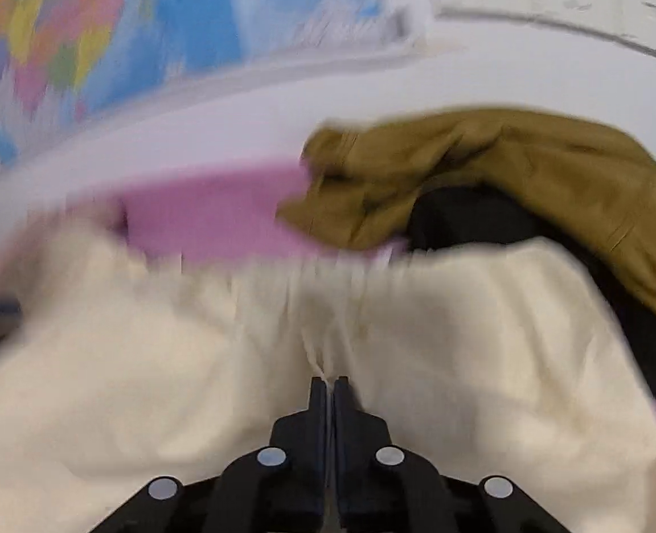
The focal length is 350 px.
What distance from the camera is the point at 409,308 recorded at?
15.0cm

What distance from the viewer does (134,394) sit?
137 mm

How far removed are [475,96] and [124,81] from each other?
15.17 inches

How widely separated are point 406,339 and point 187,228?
31.2 centimetres

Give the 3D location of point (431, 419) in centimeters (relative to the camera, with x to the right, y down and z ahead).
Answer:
(3.6, 5.1, 10.9)

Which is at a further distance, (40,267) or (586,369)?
(40,267)

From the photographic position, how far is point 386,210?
0.244 m

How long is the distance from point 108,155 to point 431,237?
446 millimetres

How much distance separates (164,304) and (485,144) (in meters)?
0.217

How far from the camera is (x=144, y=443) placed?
0.118 metres

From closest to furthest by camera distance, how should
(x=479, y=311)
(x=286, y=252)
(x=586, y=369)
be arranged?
(x=586, y=369) < (x=479, y=311) < (x=286, y=252)

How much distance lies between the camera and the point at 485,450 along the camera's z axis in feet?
0.316

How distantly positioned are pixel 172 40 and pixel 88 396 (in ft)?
1.148

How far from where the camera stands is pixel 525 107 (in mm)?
257

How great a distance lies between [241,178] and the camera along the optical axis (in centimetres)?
37.4

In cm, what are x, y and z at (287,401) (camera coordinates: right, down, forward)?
(-1.6, 5.1, 12.8)

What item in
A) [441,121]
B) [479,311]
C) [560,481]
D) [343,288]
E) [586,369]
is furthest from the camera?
[441,121]

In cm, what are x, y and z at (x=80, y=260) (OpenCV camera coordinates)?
(-20.7, -1.1, 24.6)

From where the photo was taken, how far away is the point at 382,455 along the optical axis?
0.238ft

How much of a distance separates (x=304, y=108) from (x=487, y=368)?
0.290m

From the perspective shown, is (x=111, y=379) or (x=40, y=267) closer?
(x=111, y=379)

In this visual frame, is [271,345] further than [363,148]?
No

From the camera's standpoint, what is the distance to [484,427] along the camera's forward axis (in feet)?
0.334
